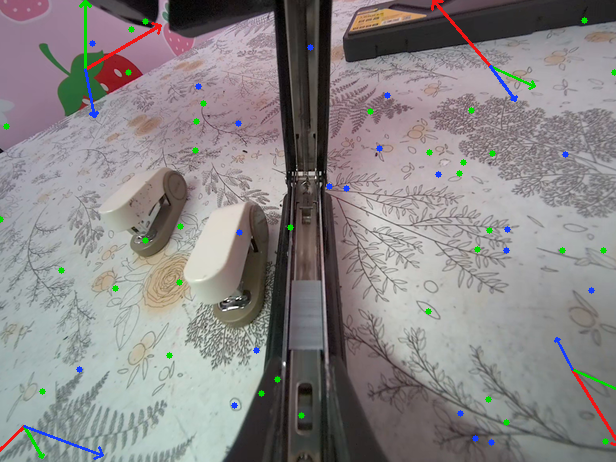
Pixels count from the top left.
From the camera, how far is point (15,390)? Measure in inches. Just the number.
6.2
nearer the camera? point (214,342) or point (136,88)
point (214,342)
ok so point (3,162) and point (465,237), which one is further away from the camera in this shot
point (3,162)
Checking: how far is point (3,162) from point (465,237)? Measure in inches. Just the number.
25.0
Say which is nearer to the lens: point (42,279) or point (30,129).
point (42,279)
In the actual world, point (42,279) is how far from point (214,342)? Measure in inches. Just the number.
7.0
